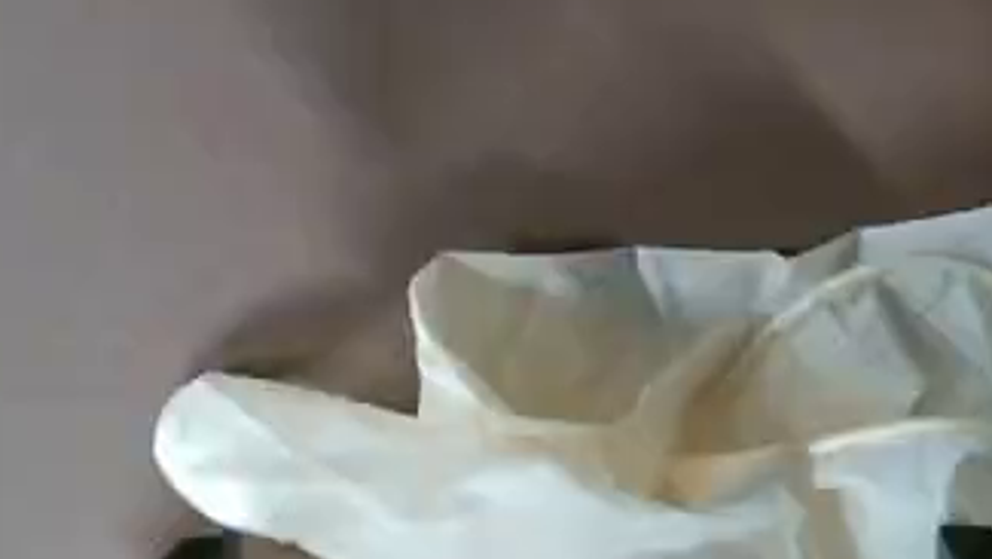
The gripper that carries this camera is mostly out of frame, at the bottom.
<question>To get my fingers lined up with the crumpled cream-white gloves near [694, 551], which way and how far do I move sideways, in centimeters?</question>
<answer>right by 1.2</answer>
